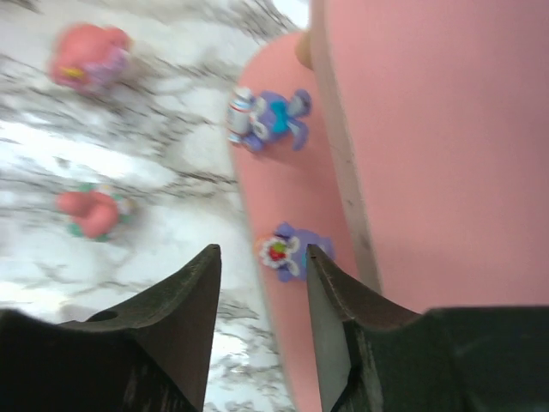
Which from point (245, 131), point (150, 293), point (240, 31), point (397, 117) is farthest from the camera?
point (240, 31)

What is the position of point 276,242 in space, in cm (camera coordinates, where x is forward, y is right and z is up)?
(26.1, 0.0, -2.7)

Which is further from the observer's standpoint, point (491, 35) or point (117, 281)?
point (117, 281)

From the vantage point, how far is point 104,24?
274 mm

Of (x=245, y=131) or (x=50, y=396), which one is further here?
(x=245, y=131)

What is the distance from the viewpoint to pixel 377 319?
0.226 ft

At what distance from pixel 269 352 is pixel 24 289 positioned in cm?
20.8

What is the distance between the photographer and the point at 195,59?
29.6 cm

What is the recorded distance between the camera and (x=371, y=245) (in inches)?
4.93

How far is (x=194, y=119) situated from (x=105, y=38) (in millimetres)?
90

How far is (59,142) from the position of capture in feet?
0.860

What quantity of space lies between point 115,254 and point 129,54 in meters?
0.167

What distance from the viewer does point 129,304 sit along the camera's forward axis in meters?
0.084

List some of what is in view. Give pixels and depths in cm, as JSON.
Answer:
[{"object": "purple plastic rabbit figurine", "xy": [287, 251], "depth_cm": 25.4}]

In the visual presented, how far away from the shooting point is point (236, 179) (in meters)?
0.306

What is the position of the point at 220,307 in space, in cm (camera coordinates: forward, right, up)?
(30.0, -5.0, -8.9)

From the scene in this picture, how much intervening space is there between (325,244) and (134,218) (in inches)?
6.22

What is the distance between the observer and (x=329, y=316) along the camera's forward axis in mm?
84
